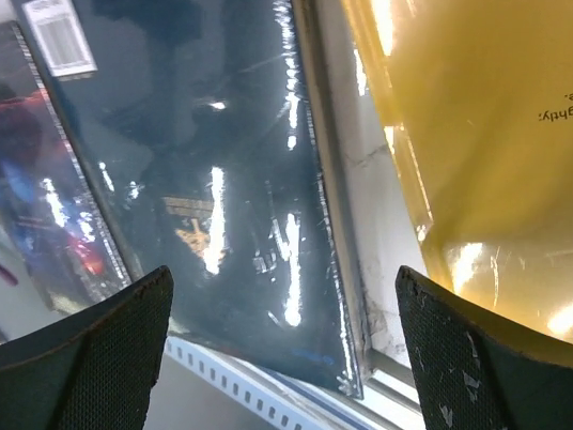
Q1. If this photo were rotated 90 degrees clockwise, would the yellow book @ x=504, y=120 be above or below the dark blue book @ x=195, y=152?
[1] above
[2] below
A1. 2

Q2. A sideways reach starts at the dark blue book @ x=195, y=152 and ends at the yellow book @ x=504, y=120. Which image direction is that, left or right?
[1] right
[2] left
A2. 1

